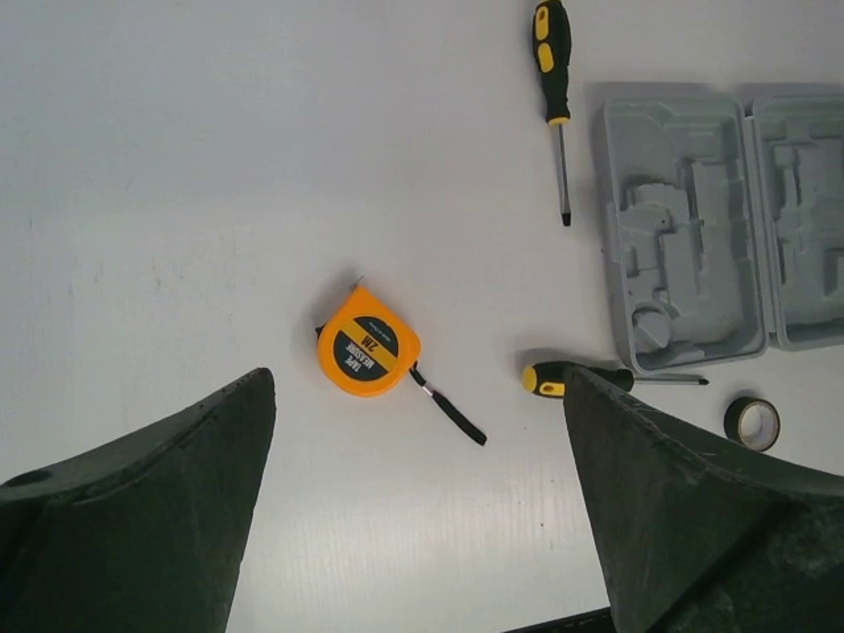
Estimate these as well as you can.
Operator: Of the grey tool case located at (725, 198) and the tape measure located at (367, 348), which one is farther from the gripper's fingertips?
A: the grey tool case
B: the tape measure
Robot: A
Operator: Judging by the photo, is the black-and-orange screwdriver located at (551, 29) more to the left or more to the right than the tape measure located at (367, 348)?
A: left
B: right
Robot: B
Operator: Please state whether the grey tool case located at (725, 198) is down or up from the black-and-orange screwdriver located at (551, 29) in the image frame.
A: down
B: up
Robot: A
